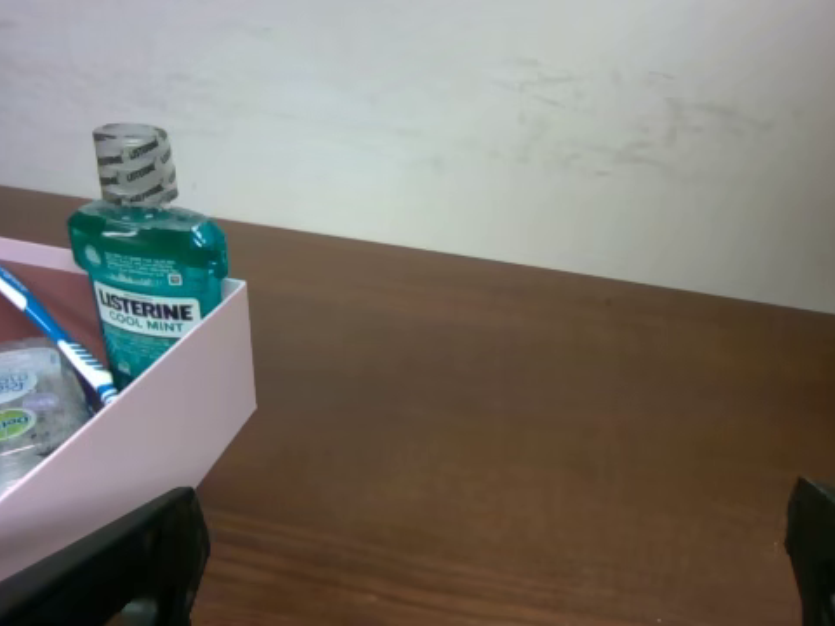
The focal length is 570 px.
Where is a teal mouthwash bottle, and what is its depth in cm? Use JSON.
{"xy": [146, 244], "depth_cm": 27.7}
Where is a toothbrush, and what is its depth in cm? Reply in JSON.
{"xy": [0, 279], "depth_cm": 32.7}
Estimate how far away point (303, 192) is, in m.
0.611
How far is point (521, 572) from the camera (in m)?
0.285
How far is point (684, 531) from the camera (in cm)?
32.3
